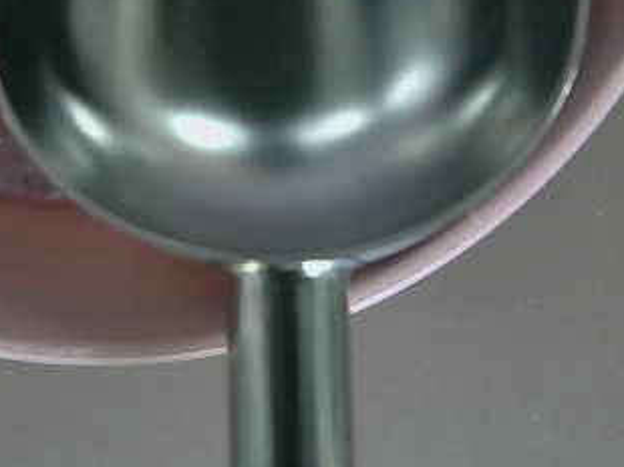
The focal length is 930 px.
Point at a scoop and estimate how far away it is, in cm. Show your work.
Location: (278, 103)
Edges: (58, 182), (568, 85)
Size in pixels = √((568 - 58)² + (182 - 85)²) = 519 px
Physical size ≈ 9.0 cm
Depth = focal length × physical size / size in pixels = 930 × 9.0 / 519 = 16.1 cm
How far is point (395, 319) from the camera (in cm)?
25.3
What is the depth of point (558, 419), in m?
0.258
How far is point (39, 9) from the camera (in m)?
0.164
